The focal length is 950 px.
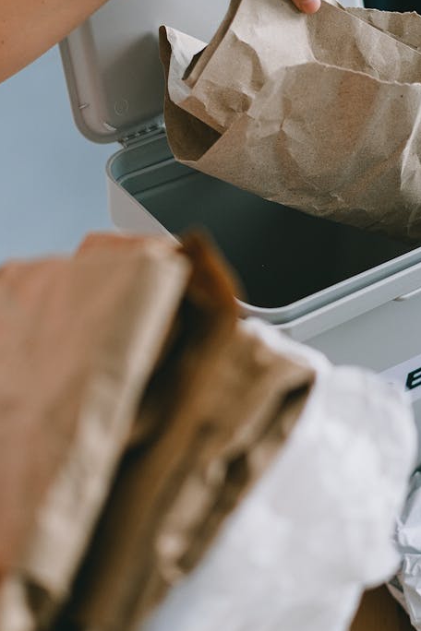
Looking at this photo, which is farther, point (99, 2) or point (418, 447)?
point (418, 447)

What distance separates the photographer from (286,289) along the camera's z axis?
3.43ft

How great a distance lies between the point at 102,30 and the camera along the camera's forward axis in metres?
0.85

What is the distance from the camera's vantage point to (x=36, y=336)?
33cm

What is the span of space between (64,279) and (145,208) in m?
0.60

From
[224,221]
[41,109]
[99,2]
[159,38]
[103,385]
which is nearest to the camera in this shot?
[103,385]

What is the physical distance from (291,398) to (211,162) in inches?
17.6

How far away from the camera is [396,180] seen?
2.57 feet

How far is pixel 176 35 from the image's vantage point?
84 centimetres

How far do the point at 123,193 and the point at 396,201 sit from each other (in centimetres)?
26

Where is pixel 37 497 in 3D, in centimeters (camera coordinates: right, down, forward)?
(-5, 6, 29)

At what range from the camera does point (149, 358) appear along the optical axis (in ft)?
1.00

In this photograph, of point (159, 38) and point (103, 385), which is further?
point (159, 38)

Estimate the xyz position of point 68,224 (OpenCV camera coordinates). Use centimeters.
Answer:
(-22, -14, 148)

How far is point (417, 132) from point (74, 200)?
79 centimetres

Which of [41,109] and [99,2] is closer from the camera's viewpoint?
[99,2]

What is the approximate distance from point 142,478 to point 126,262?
73 mm

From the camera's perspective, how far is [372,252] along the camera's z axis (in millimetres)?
1017

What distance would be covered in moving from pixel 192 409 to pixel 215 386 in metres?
0.01

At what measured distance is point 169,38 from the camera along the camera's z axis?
82 cm

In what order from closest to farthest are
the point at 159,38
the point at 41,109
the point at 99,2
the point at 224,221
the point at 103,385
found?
1. the point at 103,385
2. the point at 99,2
3. the point at 159,38
4. the point at 224,221
5. the point at 41,109

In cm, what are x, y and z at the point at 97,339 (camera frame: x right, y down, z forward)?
(-4, 1, 30)

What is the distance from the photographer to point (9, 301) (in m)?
0.35
